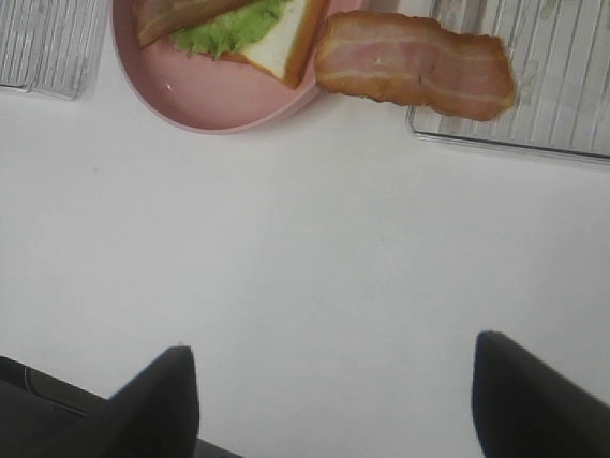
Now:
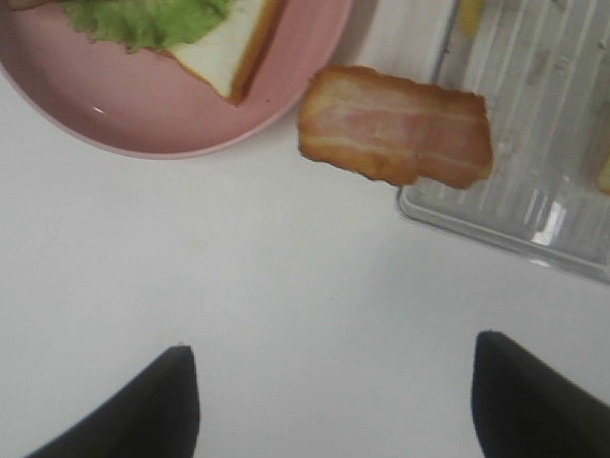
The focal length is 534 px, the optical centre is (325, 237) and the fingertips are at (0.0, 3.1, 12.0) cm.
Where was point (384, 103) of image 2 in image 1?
[381, 36]
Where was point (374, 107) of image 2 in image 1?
[374, 41]
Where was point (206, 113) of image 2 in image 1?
[272, 98]
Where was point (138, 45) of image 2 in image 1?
[219, 51]
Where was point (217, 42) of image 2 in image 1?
[273, 38]
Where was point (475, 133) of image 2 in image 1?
[494, 69]
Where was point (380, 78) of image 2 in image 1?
[375, 16]
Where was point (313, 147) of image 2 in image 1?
[329, 82]
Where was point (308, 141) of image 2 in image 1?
[324, 77]
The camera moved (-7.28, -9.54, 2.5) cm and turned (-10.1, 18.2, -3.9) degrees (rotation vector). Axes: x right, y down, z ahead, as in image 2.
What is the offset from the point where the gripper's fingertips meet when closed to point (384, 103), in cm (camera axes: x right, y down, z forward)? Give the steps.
Same point in image 1: (381, 36)
Lens distortion: small
With the camera's turn undone = (381, 36) rotated by (10.1, -18.2, 3.9) degrees = (225, -86)
Disparity in y = -86 − 103 = -189 px
Pixels from centre = -86 − 237 = -323 px
Depth = (focal length × move down − pixels from centre × move ahead) ÷ disparity = (534 × (-9.54) − (-323) × 2.5) ÷ (-189) = (-5094.36 − (-807.5)) ÷ (-189) = -4286.86 ÷ (-189) = 22.7 cm
Right of the camera = (x − centre x) × depth ÷ focal length = (384 − 325) × 22.7 ÷ 534 = 2.5 cm
Down from the camera = (y − centre y) × depth ÷ focal length = (103 − 237) × 22.7 ÷ 534 = -5.7 cm
Offset = (right, down, depth) − fingertips = (2.5, -5.7, 22.7) − (0.0, 3.1, 12.0) = (2.5, -8.8, 10.7) cm
Between the fingers? no
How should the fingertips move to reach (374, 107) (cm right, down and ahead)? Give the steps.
Same point in image 1: (374, 41)
Lens distortion: small
With the camera's turn undone = (374, 41) rotated by (10.1, -18.2, 3.9) degrees = (217, -82)
Disparity in y = -82 − 107 = -189 px
Pixels from centre = -82 − 237 = -319 px
Depth = (focal length × move down − pixels from centre × move ahead) ÷ disparity = (534 × (-9.54) − (-319) × 2.5) ÷ (-189) = (-5094.36 − (-797.5)) ÷ (-189) = -4296.86 ÷ (-189) = 22.7 cm
Right of the camera = (x − centre x) × depth ÷ focal length = (374 − 325) × 22.7 ÷ 534 = 2.1 cm
Down from the camera = (y − centre y) × depth ÷ focal length = (107 − 237) × 22.7 ÷ 534 = -5.5 cm
Offset = (right, down, depth) − fingertips = (2.1, -5.5, 22.7) − (0.0, 3.1, 12.0) = (2.1, -8.6, 10.7) cm
Between the fingers? no
